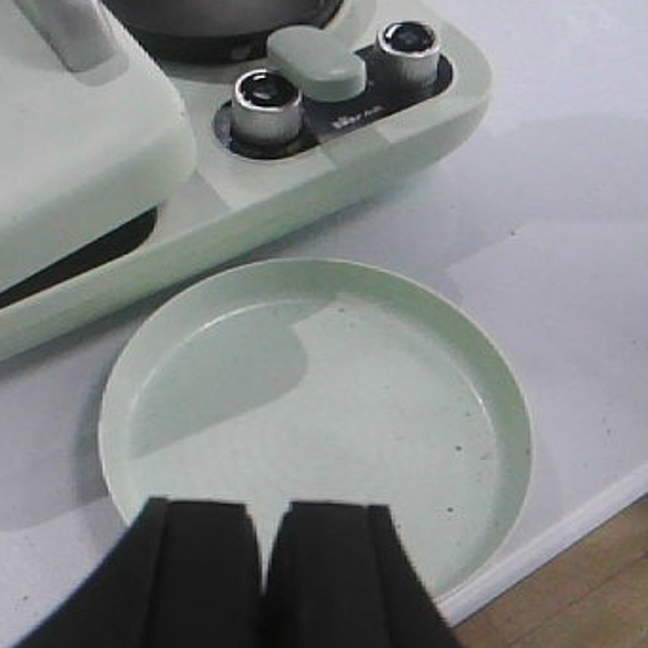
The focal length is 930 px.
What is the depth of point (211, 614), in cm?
9.3
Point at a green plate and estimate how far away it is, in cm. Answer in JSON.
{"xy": [287, 381], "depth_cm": 43.0}
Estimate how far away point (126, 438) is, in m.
0.406
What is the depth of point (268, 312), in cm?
45.2
